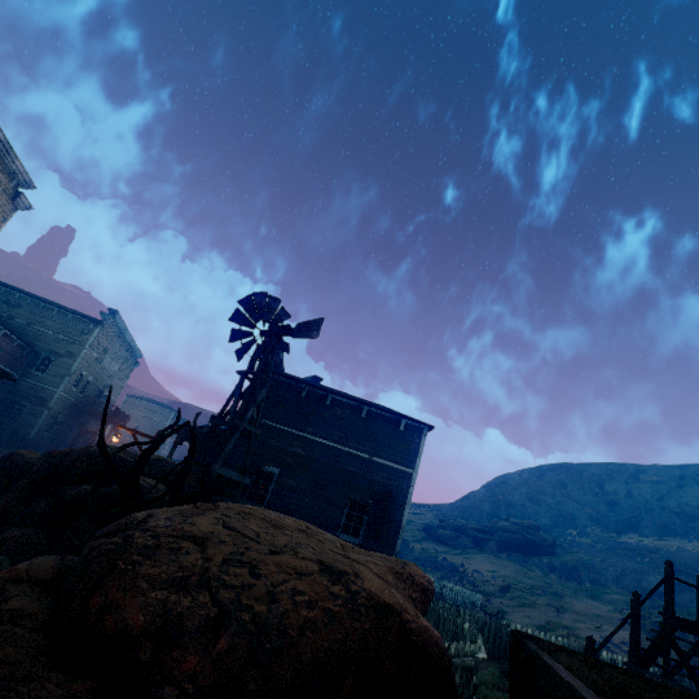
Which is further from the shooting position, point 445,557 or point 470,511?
point 470,511

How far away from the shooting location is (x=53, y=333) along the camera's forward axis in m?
33.1

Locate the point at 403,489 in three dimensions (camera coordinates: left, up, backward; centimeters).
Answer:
(-225, -588, -1725)

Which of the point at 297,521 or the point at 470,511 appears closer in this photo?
the point at 297,521

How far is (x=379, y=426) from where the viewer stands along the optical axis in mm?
18146

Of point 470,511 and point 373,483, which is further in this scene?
point 470,511

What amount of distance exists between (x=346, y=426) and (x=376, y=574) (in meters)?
16.4

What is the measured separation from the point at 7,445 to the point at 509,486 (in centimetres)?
6753

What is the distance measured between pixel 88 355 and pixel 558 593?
145ft

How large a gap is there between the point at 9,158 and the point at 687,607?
56.3 meters

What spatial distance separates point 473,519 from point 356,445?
52.9 metres

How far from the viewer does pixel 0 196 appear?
66.1ft

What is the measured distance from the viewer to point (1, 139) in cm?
1854

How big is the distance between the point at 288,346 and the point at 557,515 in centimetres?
6153

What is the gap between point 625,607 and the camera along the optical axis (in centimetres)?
3237

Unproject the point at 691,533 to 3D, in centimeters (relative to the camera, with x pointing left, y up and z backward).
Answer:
(-4314, -2325, -5189)

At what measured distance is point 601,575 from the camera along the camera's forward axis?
42177 mm

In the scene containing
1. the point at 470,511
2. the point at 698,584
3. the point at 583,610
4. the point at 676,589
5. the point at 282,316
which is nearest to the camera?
the point at 698,584

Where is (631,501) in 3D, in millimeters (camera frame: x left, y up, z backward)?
(-41442, -22398, -60687)

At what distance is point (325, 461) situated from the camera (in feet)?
56.7

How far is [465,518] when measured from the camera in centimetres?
6336

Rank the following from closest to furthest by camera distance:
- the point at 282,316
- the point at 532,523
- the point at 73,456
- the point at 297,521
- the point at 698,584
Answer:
the point at 297,521 < the point at 73,456 < the point at 698,584 < the point at 282,316 < the point at 532,523

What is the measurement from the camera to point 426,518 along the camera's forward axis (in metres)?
65.2
